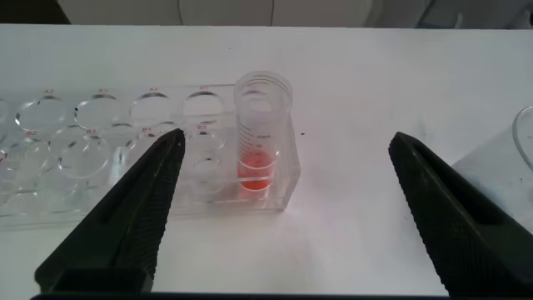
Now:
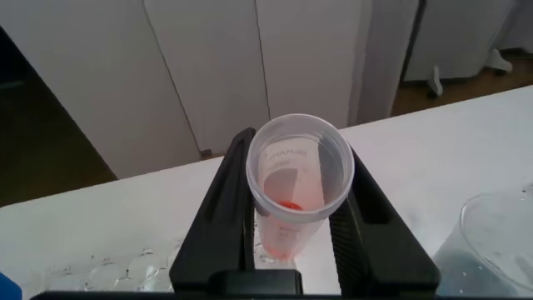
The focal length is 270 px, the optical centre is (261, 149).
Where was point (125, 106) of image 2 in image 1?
out of view
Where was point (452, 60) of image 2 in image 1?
[476, 11]
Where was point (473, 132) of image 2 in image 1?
[506, 65]
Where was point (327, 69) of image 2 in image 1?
out of view
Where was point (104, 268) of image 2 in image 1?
[44, 102]
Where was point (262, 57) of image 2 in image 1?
out of view
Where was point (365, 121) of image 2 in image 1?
hidden
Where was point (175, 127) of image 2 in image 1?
[160, 11]
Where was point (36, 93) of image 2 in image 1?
out of view
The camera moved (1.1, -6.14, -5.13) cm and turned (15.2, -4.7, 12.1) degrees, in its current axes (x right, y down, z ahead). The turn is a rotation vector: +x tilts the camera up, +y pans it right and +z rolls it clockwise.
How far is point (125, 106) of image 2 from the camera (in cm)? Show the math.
Match in image 1: out of view, so can't triangulate
Depth ~ 106.8 cm
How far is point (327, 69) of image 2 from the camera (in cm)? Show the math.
Match in image 1: out of view, so can't triangulate
Depth ~ 101.2 cm
